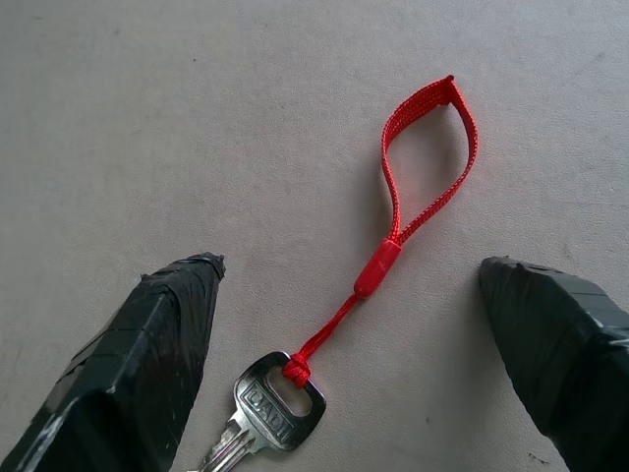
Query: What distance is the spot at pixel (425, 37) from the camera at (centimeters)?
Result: 12.6 cm
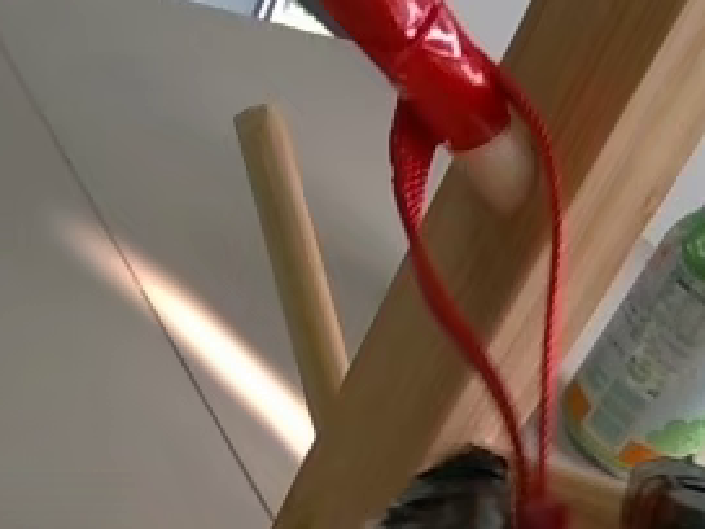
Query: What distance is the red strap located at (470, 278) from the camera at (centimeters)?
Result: 13.4 cm
